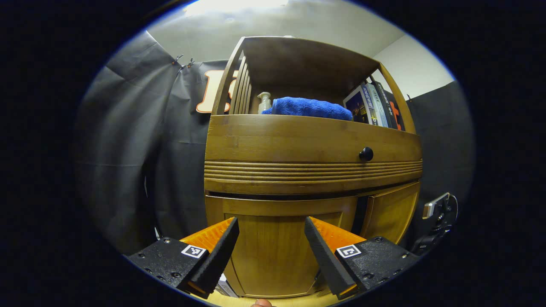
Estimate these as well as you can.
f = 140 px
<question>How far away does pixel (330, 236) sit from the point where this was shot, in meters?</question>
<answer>0.095 meters</answer>
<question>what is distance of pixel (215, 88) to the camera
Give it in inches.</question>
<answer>22.8 inches</answer>
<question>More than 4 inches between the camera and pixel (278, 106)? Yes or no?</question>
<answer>Yes</answer>
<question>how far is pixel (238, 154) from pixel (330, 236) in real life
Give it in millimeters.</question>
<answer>176 millimeters</answer>
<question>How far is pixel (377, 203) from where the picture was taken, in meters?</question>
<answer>0.198 meters</answer>
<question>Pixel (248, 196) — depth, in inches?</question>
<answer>8.3 inches</answer>
